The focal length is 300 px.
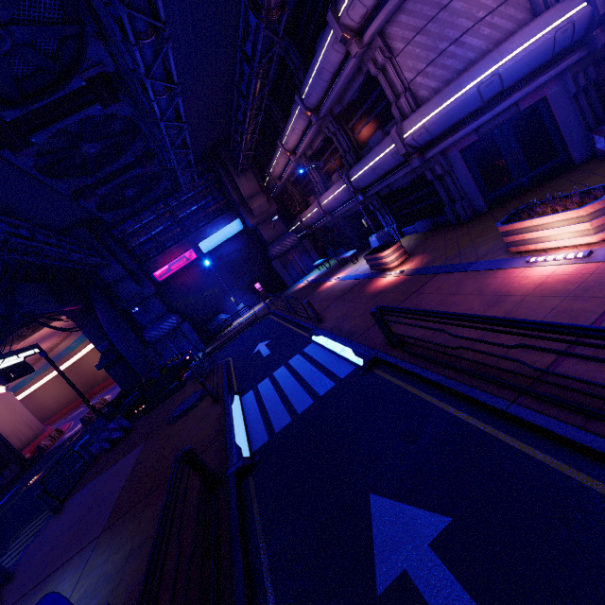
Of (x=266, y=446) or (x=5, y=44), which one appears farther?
(x=5, y=44)

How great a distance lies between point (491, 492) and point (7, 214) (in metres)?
22.5

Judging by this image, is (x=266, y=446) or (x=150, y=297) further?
(x=150, y=297)

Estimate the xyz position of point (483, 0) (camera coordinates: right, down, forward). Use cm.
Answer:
(557, -930, 931)

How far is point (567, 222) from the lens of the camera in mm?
6133

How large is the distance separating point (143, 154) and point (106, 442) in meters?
15.7

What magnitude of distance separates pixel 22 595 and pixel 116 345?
18.6m

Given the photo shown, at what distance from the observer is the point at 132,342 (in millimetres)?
24062

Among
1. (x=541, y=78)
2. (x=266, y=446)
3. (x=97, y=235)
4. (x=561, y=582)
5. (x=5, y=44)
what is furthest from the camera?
(x=97, y=235)

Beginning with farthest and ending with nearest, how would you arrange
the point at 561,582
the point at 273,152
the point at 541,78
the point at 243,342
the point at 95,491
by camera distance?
the point at 273,152, the point at 243,342, the point at 95,491, the point at 541,78, the point at 561,582

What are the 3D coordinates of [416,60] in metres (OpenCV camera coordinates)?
(4.02, -8.51, 10.66)

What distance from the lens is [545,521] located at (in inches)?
116

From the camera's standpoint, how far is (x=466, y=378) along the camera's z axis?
16.2ft

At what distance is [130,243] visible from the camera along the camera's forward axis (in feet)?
83.8

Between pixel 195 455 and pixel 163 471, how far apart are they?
3.56 meters

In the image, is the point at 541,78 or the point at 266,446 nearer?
the point at 266,446

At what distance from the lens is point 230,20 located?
13.2m

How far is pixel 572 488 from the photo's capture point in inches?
120

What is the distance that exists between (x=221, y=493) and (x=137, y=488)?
14.7ft

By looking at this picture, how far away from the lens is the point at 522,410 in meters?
3.87

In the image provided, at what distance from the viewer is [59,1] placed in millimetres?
8172

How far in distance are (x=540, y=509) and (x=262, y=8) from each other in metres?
14.7

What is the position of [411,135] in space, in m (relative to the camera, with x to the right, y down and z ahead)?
(4.09, -6.24, 11.32)
